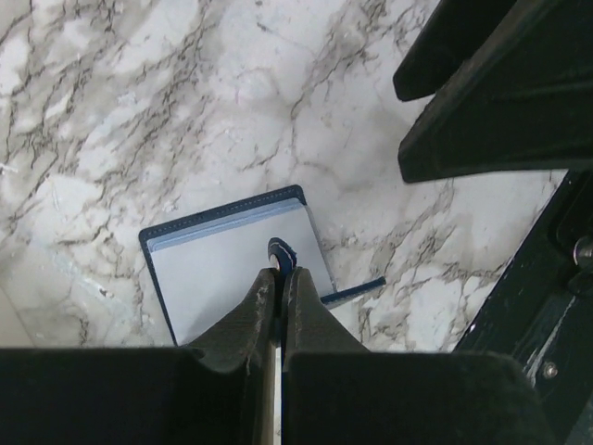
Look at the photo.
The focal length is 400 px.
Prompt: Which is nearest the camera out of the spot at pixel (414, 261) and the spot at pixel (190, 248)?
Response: Of the spot at pixel (190, 248) and the spot at pixel (414, 261), the one nearer the lens is the spot at pixel (190, 248).

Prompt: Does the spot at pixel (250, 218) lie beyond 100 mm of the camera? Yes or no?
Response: Yes

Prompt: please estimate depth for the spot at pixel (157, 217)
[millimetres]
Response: The camera sees the spot at pixel (157, 217) at a depth of 241 mm.

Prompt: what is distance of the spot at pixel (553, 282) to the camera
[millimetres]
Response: The spot at pixel (553, 282) has a depth from the camera of 311 mm.

